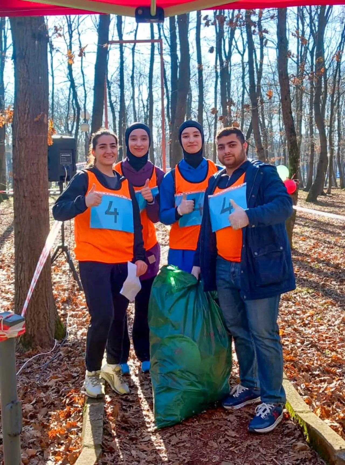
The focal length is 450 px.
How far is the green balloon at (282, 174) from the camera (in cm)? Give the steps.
Endpoints: (279, 165), (286, 180)
True span ≈ 19.6 cm
Apparent span = sqrt((286 - 279)^2 + (180 - 165)^2) = 17 px
Depth = focal length * true span / apparent span = 450 * 19.6 / 17 = 518.8 cm
